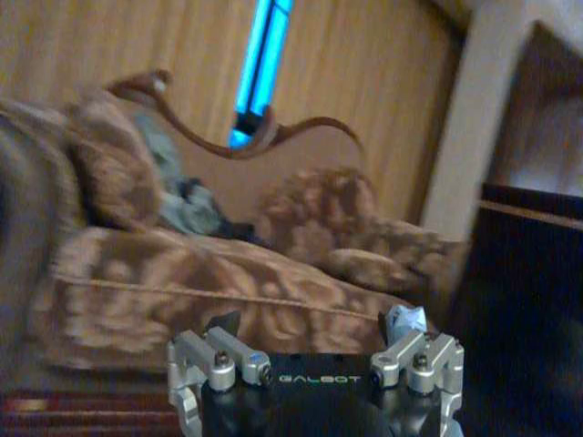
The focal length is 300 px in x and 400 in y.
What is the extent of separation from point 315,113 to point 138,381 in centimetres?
218.9

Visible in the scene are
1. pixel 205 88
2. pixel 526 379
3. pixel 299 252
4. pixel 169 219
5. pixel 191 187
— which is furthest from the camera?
pixel 205 88

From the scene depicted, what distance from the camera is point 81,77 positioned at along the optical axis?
1.847 meters

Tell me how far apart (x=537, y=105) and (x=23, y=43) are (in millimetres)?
3509

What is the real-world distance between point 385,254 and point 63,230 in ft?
4.737

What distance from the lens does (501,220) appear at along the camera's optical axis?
0.667 meters

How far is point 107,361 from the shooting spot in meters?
0.654

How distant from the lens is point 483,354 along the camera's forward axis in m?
0.675

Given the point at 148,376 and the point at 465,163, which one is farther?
the point at 465,163

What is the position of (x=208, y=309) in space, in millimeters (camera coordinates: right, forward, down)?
(-218, 748, 166)

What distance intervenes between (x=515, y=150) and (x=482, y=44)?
82.6 cm

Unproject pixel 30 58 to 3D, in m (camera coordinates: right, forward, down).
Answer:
(-1.555, 1.744, -0.724)

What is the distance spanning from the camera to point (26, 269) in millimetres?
627

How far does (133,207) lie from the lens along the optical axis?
770mm

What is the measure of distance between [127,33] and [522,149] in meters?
2.902

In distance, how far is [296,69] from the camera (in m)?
2.459

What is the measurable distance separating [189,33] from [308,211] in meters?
1.310

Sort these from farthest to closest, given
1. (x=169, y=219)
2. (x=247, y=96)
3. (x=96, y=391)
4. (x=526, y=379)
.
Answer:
(x=247, y=96), (x=169, y=219), (x=96, y=391), (x=526, y=379)

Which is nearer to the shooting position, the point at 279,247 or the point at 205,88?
the point at 279,247

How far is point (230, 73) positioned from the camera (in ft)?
7.151

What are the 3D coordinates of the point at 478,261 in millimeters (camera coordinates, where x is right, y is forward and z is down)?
(437, 696, 70)

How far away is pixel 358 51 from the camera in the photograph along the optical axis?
269.9 centimetres

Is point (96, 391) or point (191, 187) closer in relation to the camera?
point (96, 391)
